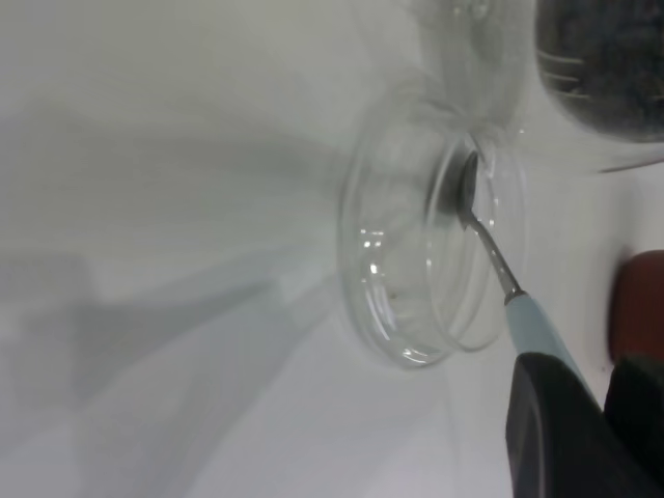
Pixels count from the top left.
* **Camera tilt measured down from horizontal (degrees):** 37 deg
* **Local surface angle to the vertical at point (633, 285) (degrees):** 17 deg
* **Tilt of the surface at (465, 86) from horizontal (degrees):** 0 deg
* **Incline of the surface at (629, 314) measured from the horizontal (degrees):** 75 deg
